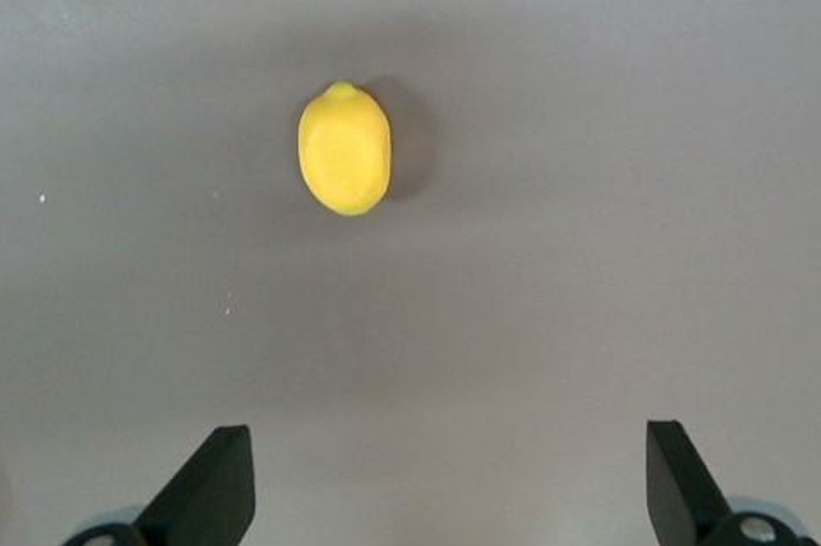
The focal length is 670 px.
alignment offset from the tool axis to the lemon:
Left 0.085 m, then up 0.069 m
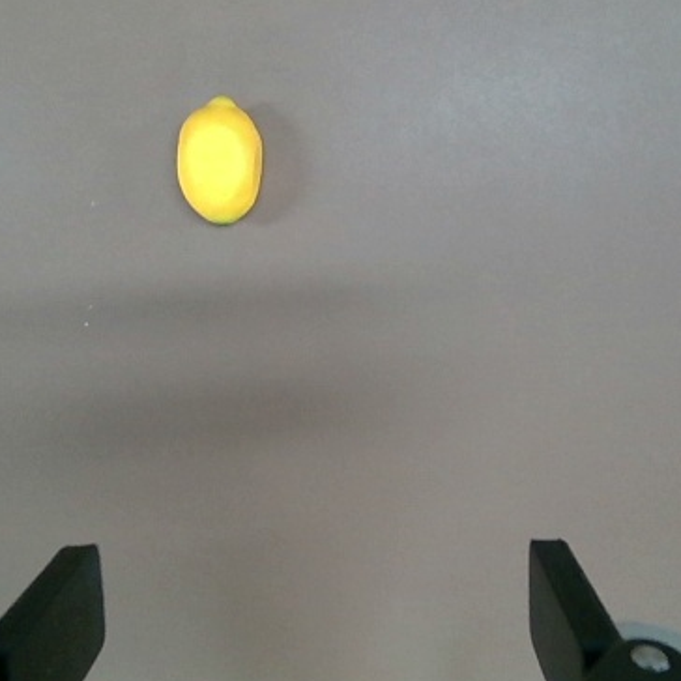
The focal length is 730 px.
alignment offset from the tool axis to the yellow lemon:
Left 0.088 m, then up 0.121 m
